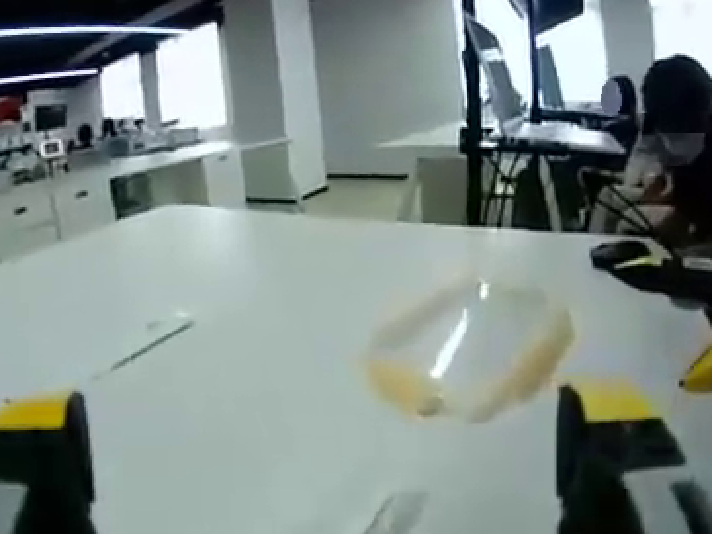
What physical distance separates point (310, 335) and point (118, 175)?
2.435 meters

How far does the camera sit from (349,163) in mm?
5242

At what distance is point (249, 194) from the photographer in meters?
4.339

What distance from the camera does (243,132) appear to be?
14.440 ft

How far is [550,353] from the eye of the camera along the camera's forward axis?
13.26 inches

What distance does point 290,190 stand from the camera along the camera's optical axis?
4204 millimetres

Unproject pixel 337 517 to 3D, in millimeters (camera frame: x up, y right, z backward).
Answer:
(-154, -7, -218)

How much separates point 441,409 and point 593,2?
501.5 cm

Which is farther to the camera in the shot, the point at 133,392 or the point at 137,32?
the point at 137,32

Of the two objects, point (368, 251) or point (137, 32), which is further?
point (137, 32)

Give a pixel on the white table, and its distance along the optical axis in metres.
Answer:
(214,325), 0.448 metres

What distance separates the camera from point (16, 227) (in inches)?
62.49

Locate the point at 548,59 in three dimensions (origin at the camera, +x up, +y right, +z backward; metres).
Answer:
(0.715, 0.721, -1.236)

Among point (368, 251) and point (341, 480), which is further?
point (368, 251)

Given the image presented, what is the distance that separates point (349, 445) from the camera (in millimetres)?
277

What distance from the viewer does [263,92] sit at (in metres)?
4.119

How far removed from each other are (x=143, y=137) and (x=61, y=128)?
1.167 metres

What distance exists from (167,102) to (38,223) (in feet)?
14.508
